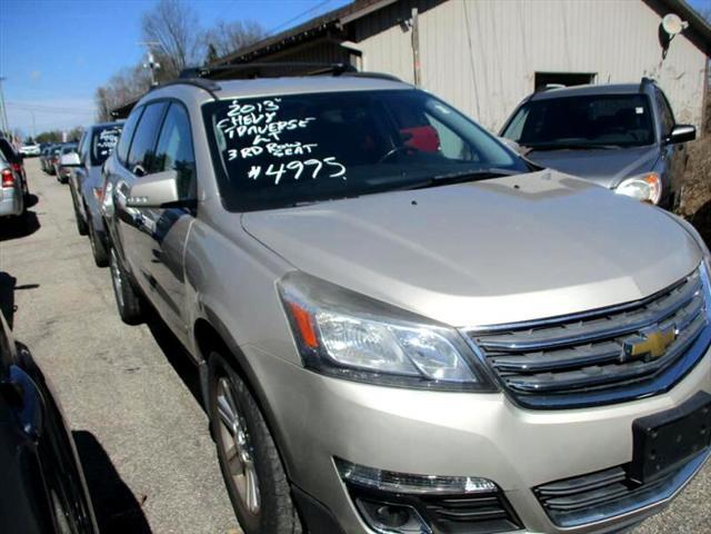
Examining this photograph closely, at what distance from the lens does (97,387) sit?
4312mm

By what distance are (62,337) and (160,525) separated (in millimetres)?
3213

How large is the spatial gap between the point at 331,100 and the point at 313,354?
1844mm

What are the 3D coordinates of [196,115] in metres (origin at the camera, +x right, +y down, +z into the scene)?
(-0.79, -0.76, 3.09)

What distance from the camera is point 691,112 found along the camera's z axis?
15.9 metres

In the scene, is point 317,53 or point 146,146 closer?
point 146,146

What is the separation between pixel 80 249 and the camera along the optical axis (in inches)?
380

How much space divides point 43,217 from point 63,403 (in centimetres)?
1162

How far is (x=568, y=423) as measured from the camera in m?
1.78

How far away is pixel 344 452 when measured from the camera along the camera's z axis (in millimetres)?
1790

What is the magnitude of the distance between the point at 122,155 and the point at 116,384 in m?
1.82

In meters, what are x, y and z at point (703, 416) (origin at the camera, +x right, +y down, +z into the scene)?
(1.13, 0.48, 2.01)

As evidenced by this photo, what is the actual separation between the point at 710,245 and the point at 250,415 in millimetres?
5455

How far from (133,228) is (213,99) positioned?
1.33 meters

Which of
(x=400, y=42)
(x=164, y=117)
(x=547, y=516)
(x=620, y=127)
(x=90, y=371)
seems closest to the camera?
(x=547, y=516)

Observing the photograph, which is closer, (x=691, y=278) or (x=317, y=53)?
(x=691, y=278)

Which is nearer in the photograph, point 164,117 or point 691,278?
point 691,278

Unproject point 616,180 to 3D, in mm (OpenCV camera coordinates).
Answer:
(2123, -702, 5051)

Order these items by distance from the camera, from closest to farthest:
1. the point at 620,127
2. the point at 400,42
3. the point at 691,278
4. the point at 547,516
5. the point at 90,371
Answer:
the point at 547,516 < the point at 691,278 < the point at 90,371 < the point at 620,127 < the point at 400,42

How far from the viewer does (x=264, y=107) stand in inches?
124

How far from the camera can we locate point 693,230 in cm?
256

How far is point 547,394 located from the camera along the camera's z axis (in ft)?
5.96

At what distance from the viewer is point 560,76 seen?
14.5m
